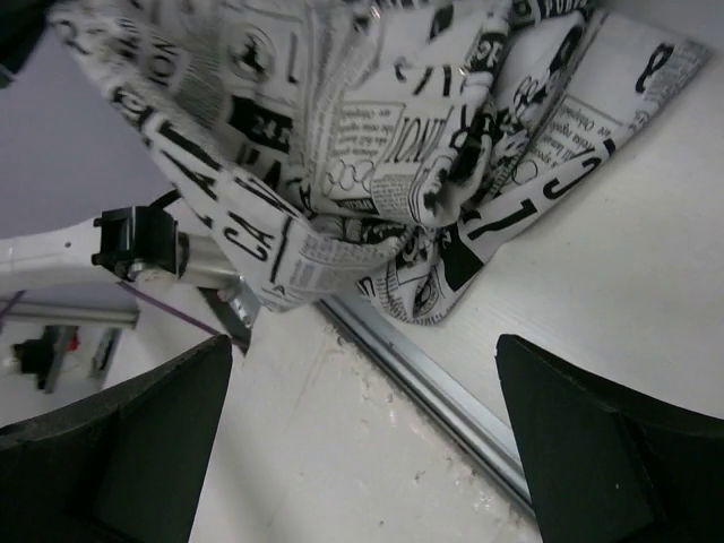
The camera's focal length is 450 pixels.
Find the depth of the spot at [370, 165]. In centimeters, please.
About 32.6 cm.

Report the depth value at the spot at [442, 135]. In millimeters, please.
309 mm, roughly.

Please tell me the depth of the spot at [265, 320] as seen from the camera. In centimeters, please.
Roughly 53.9 cm.

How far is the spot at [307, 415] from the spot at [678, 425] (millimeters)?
About 423 mm.

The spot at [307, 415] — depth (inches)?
About 18.1 in.

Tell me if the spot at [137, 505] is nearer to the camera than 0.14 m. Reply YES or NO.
YES.

